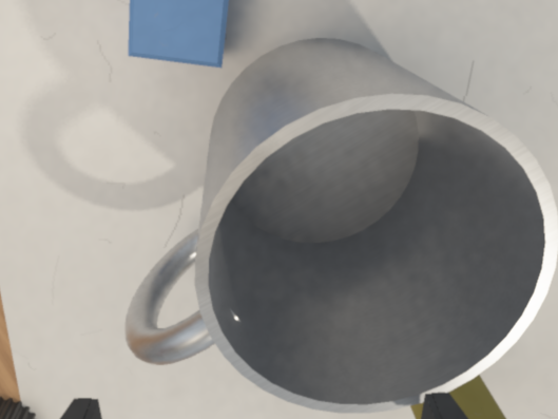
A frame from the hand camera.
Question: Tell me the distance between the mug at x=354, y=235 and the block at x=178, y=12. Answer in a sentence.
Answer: The vector from the mug at x=354, y=235 to the block at x=178, y=12 has a length of 10.9 cm.

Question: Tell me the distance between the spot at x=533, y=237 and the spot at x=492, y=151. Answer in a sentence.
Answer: The vector from the spot at x=533, y=237 to the spot at x=492, y=151 has a length of 2.2 cm.

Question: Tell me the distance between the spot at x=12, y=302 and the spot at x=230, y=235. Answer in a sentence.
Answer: The vector from the spot at x=12, y=302 to the spot at x=230, y=235 has a length of 11.0 cm.

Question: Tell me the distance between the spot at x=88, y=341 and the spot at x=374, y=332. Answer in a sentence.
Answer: The vector from the spot at x=88, y=341 to the spot at x=374, y=332 has a length of 13.5 cm.

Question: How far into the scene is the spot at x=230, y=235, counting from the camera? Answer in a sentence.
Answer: The spot at x=230, y=235 appears at a camera distance of 17.7 cm.

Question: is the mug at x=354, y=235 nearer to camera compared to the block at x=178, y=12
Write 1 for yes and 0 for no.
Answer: 0

